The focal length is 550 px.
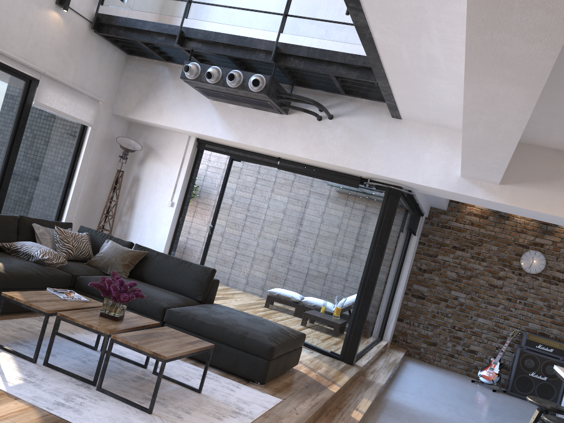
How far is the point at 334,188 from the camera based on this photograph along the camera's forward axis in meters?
6.64

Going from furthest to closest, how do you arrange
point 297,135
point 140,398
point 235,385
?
1. point 297,135
2. point 235,385
3. point 140,398

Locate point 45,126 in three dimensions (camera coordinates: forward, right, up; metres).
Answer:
(5.96, -2.56, 0.92)

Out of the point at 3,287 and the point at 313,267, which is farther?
the point at 313,267

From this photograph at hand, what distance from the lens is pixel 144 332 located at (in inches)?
142

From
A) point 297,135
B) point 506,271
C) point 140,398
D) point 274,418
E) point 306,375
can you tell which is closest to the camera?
point 140,398

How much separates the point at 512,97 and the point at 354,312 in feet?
12.4

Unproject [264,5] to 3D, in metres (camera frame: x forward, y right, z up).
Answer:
(5.51, -0.18, 2.04)

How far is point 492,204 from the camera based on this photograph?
5.61 meters

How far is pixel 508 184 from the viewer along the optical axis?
534 centimetres

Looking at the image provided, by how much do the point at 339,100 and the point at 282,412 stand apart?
11.0 ft

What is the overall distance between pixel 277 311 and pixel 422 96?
3.24 metres

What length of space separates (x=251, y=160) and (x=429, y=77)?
2.88m

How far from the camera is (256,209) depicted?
7250mm

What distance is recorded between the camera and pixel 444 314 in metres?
8.79

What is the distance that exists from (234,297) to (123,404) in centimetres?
397

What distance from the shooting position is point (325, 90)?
5.95 metres

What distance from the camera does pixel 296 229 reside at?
22.5 ft

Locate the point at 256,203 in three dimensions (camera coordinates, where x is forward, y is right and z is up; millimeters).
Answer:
(7262, -332, 110)

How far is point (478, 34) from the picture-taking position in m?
2.23

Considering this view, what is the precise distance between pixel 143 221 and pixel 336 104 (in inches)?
112

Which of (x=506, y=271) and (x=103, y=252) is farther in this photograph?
(x=506, y=271)

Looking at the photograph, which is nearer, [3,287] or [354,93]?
[3,287]
